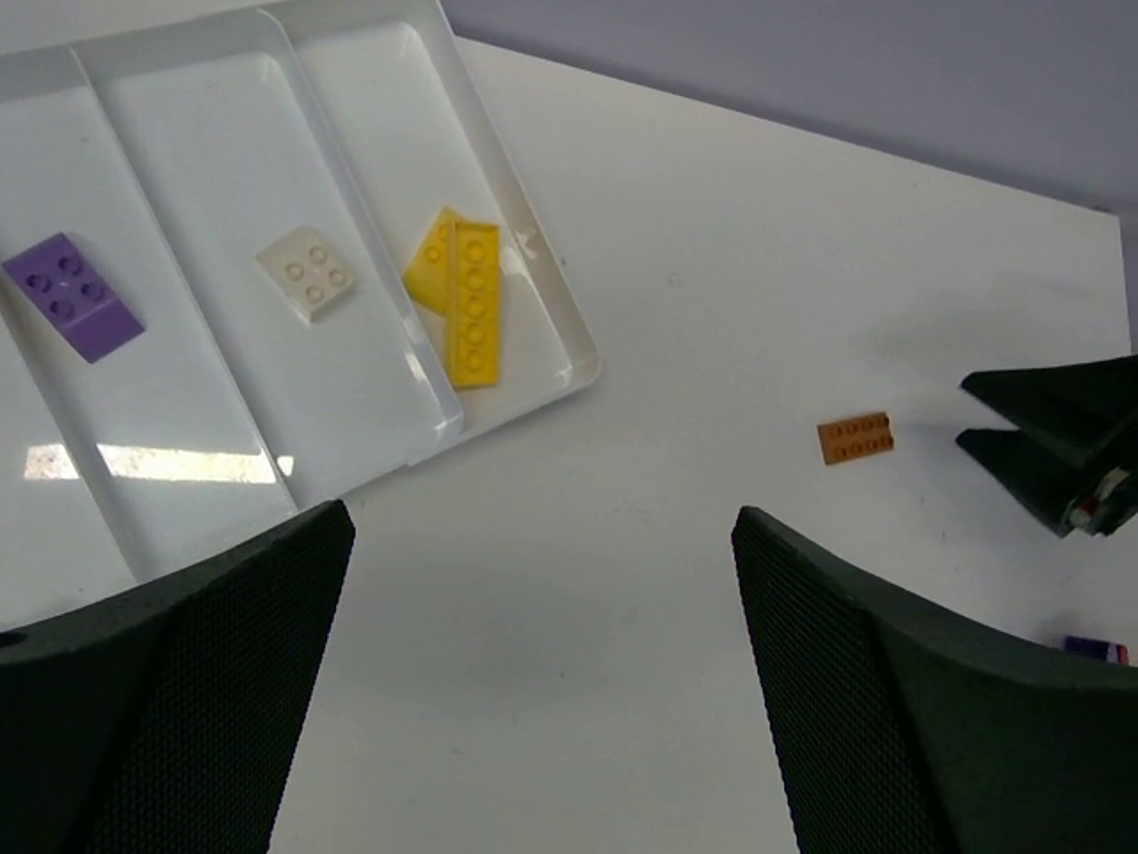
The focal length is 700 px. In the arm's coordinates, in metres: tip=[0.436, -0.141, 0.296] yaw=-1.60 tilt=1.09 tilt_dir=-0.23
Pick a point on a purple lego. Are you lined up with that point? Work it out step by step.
Purple lego: pixel (68, 292)
Spot straight below the gripper: (385, 536)
Gap right in the picture ≈ -0.165 m
Gap up in the picture ≈ 0.115 m
Picture right, in the arm's axes = (cos(yaw), sin(yaw)) = (cos(-1.60), sin(-1.60)) = (-0.029, -1.000)
Picture up, in the arm's axes = (-sin(yaw), cos(yaw)) = (1.000, -0.029)
Move = gap right × picture right + gap up × picture up = -0.165 × (-0.029, -1.000) + 0.115 × (1.000, -0.029) = (0.120, 0.162) m
Target = tip + move = (0.436, -0.141) + (0.120, 0.162) = (0.556, 0.021) m
Length of the move = √(0.120² + 0.162²) = 0.202 m
Lined up (within 0.02 m)? 0.202 ≥ 0.02, so no
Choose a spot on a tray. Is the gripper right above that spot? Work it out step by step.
Tray: pixel (175, 146)
Spot straight below the gripper: (385, 536)
Gap right in the picture ≈ -0.129 m
Gap up in the picture ≈ 0.211 m
Picture right, in the arm's axes = (cos(yaw), sin(yaw)) = (cos(-1.60), sin(-1.60)) = (-0.029, -1.000)
Picture up, in the arm's axes = (-sin(yaw), cos(yaw)) = (1.000, -0.029)
Move = gap right × picture right + gap up × picture up = -0.129 × (-0.029, -1.000) + 0.211 × (1.000, -0.029) = (0.215, 0.123) m
Target = tip + move = (0.436, -0.141) + (0.215, 0.123) = (0.651, -0.018) m
Length of the move = √(0.215² + 0.123²) = 0.248 m
Lined up (within 0.02 m)? 0.248 ≥ 0.02, so no
